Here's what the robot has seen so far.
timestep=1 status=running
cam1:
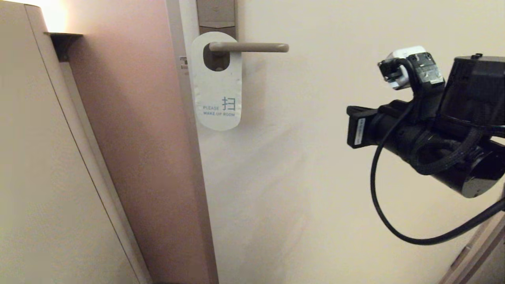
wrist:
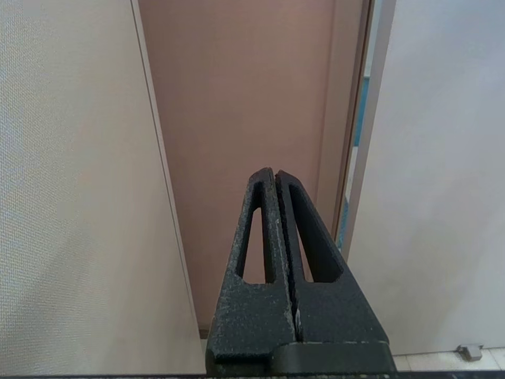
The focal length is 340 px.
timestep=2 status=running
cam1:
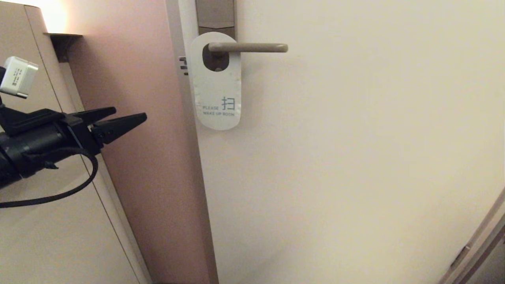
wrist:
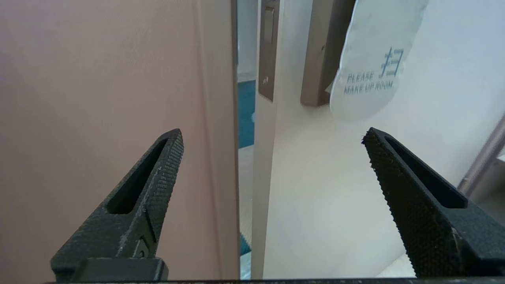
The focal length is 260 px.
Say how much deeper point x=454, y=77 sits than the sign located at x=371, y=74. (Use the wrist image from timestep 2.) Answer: The difference in camera distance, point x=454, y=77 minus the sign located at x=371, y=74, is 27 centimeters.
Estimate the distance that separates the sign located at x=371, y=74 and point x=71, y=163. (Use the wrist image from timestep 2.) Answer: The distance from the sign located at x=371, y=74 to point x=71, y=163 is 33 centimeters.
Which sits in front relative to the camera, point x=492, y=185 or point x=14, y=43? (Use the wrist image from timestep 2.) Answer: Looking at point x=492, y=185 and point x=14, y=43, the camera sits closer to point x=14, y=43.
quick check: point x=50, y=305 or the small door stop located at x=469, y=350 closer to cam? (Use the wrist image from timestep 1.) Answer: In the depth comparison of point x=50, y=305 and the small door stop located at x=469, y=350, the closer one is point x=50, y=305.
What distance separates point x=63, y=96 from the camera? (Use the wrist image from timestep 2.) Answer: Point x=63, y=96 appears at a camera distance of 26 centimeters.
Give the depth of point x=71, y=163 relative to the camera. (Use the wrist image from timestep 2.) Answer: The z-distance from the camera to point x=71, y=163 is 29 centimeters.
